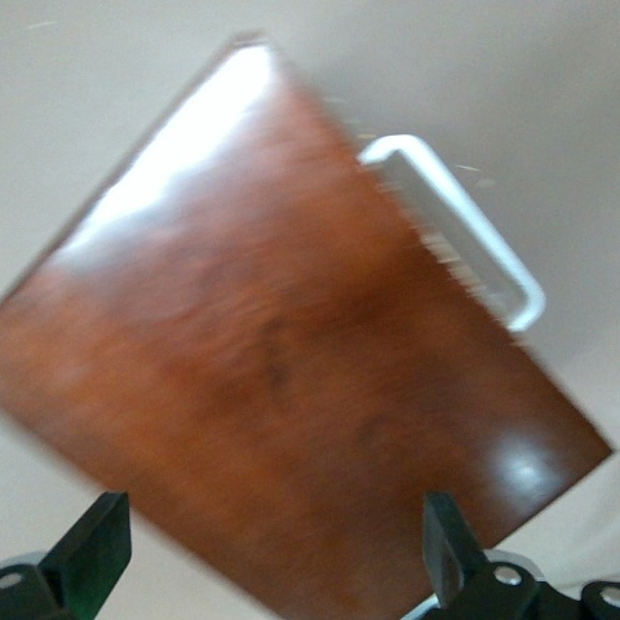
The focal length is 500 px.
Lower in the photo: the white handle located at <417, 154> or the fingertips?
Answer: the fingertips
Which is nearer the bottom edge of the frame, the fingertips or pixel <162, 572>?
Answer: pixel <162, 572>
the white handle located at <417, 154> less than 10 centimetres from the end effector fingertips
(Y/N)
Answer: N
